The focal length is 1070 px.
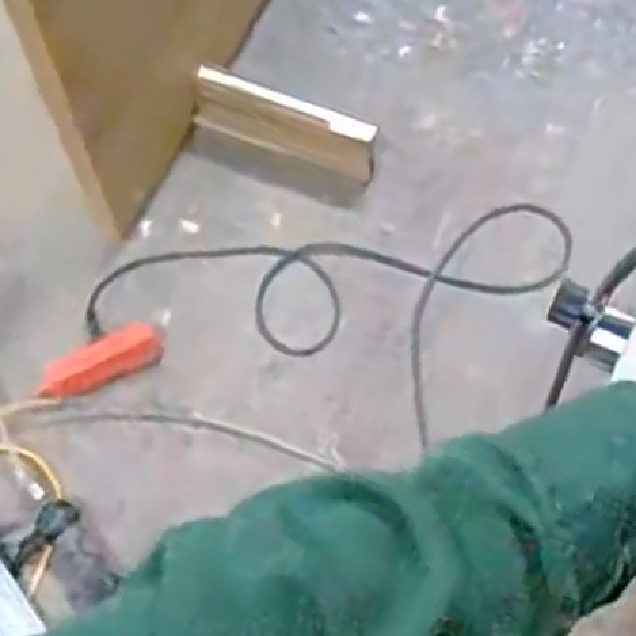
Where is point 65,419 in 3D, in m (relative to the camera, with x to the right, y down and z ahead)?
(-0.333, 0.134, 1.421)

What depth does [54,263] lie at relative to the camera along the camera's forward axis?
1528 millimetres

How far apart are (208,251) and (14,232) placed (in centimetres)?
28.1

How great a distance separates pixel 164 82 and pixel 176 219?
19.4 centimetres

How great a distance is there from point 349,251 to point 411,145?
21.3 centimetres

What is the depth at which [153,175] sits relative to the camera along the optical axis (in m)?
1.528

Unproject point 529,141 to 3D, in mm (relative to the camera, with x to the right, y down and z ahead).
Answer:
(318, -265, 1598)

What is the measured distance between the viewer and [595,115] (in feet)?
5.267

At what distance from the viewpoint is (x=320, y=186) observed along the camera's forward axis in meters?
1.550

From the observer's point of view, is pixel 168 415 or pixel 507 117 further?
pixel 507 117

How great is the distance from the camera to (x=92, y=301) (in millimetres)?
1488

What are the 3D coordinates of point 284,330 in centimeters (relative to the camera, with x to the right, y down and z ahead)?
(-4.7, 1.7, 147.8)

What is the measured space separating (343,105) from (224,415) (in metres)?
0.519

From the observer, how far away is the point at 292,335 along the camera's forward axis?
1.476 m

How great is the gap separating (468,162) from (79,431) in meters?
0.683

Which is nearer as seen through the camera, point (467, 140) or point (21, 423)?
point (21, 423)

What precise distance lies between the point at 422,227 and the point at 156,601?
49.69 inches

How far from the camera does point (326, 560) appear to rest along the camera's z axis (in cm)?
29.7

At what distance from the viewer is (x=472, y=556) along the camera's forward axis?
0.308 meters

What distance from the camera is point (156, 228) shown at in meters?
1.539
